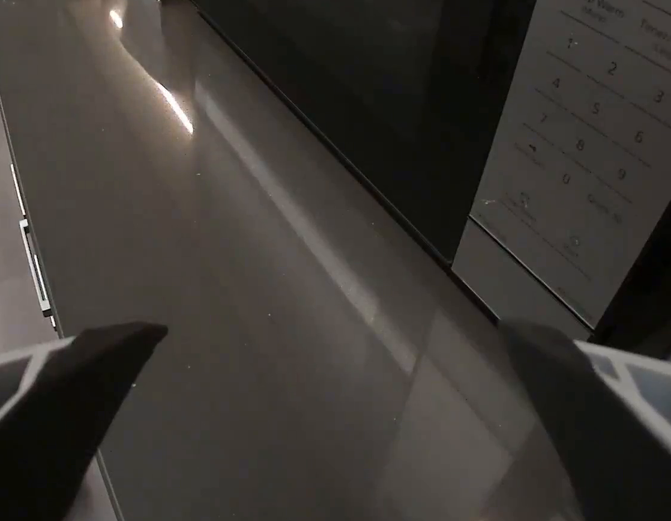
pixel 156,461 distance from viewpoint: 258 mm.
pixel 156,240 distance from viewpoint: 349 mm.
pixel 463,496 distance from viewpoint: 259 mm.
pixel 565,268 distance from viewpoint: 259 mm.
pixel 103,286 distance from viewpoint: 321 mm.
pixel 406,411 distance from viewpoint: 285 mm.
